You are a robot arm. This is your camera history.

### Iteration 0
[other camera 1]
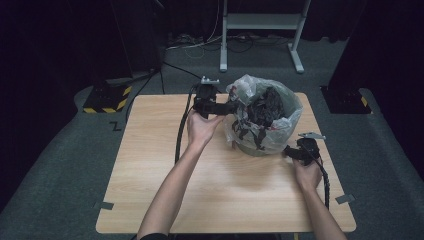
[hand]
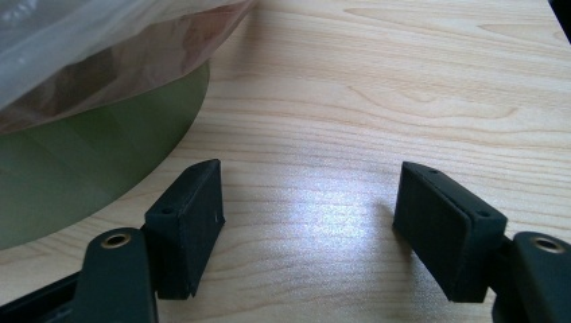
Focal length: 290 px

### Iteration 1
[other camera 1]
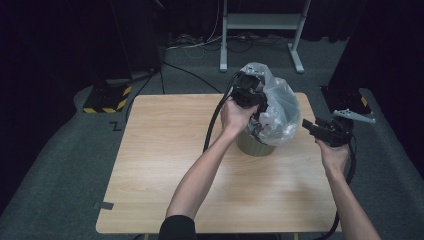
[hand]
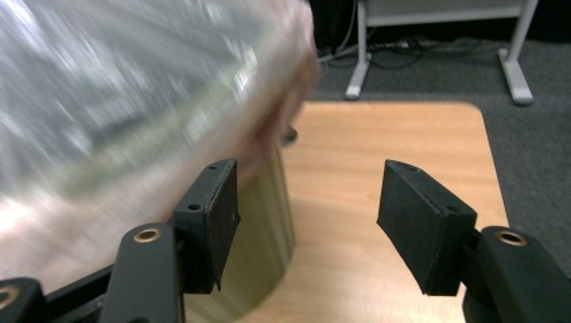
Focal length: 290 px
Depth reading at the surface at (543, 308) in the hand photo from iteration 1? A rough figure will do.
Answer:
around 47 mm
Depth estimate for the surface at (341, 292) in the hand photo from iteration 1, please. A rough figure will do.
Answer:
around 245 mm
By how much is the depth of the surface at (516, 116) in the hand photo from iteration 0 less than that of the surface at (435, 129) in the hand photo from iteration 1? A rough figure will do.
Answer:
222 mm
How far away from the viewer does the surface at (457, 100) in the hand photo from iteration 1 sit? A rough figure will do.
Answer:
around 1380 mm
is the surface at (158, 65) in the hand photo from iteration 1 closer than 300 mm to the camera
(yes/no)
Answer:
yes
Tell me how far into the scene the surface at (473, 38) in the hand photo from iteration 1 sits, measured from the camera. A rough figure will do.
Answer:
around 1731 mm
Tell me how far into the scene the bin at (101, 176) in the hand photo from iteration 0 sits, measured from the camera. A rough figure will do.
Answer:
around 98 mm
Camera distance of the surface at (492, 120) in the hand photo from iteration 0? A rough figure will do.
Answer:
around 133 mm
